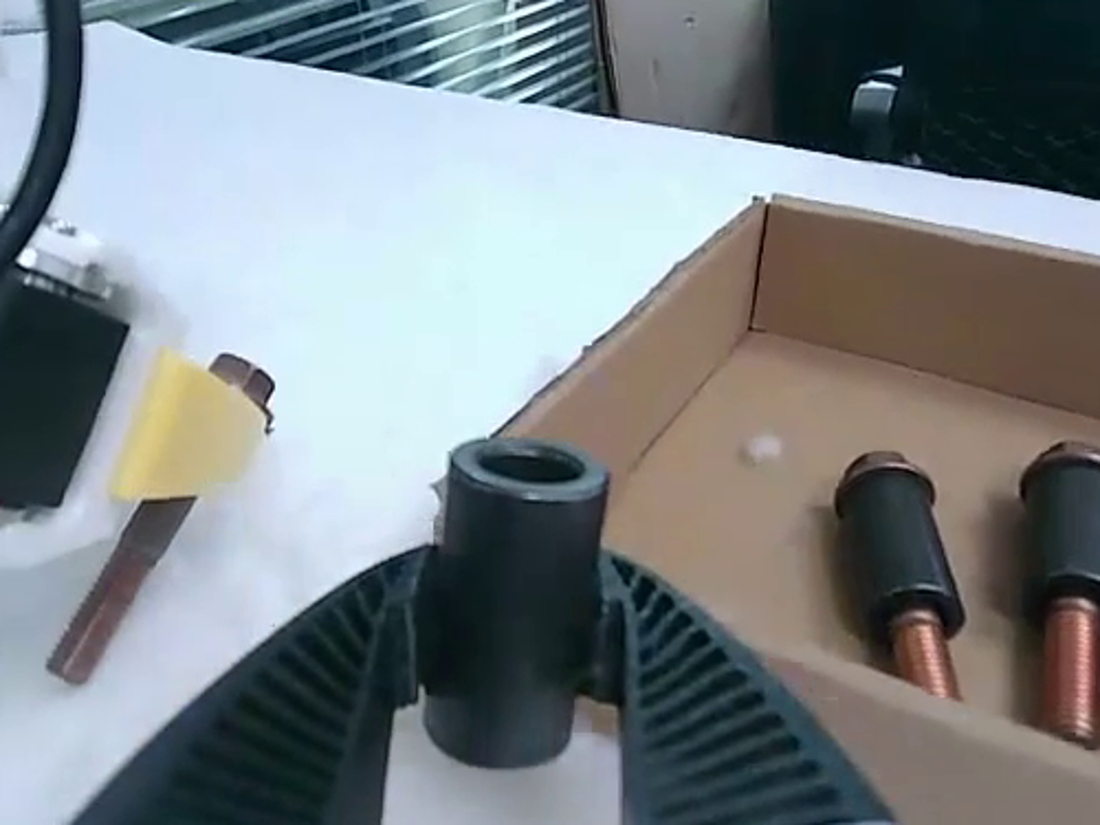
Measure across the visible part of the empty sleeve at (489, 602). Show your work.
Actual size ≈ 2.2 cm
Endpoints: (420, 596), (600, 612)
Size in the image = √((600 − 420)² + (612 − 596)²) = 181 px
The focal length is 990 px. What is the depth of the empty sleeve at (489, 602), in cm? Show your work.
Distance = focal length × actual size / size in the image = 990 × 2.2 / 181 = 12.0 cm
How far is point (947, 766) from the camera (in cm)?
13.8
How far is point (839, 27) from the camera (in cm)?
116.9
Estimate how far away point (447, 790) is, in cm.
18.3
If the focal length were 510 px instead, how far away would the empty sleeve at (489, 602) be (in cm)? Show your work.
Distance = focal length × actual size / size in the image = 510 × 2.2 / 181 = 6.2 cm
